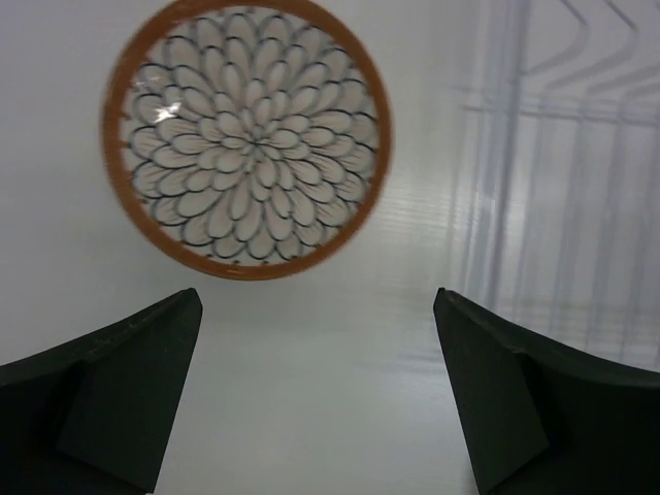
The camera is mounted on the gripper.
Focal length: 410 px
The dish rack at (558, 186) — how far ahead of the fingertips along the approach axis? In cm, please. 16.4 centimeters
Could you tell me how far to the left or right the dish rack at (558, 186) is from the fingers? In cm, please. right by 19.0 centimeters
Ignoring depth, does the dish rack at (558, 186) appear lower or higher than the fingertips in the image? higher
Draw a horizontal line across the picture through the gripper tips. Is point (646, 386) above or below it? below
